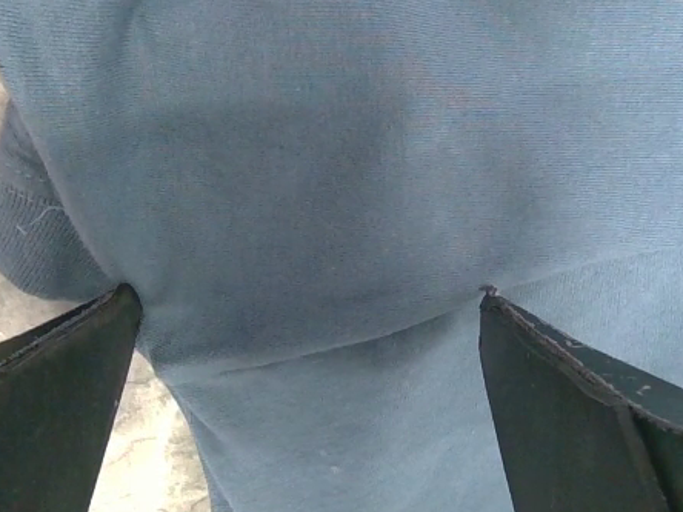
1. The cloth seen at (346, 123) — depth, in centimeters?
Roughly 13.5 cm.
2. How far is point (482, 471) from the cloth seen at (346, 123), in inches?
They're about 4.8 in apart.
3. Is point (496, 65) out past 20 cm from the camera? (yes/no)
No
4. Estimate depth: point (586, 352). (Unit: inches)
Somewhere near 4.1 in.
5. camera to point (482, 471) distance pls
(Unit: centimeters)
Roughly 19.3 cm from the viewpoint.
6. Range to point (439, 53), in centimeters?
I'd estimate 13.3 cm.
